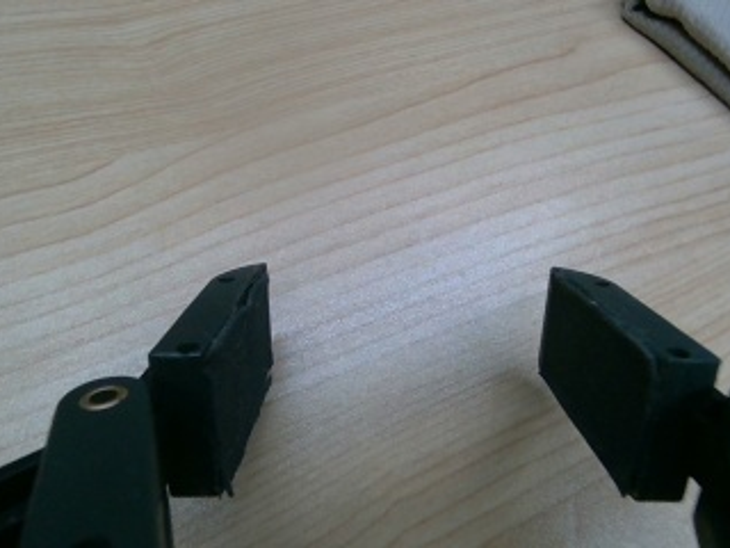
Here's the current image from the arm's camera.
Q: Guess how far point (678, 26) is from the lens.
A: 0.180 m
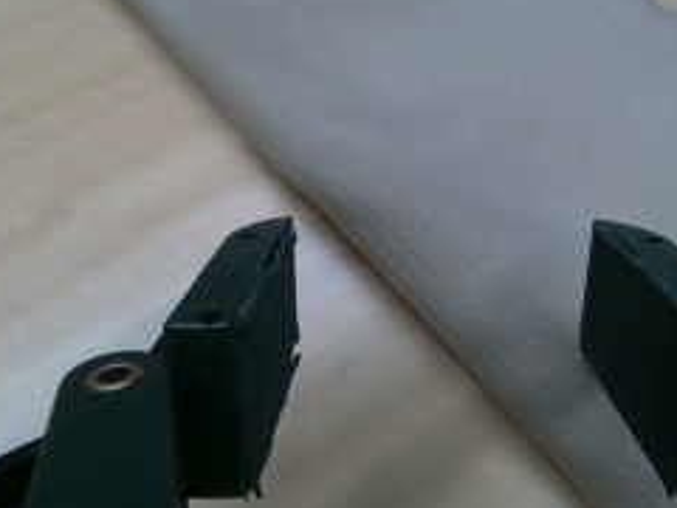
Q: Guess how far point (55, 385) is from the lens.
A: 0.122 m
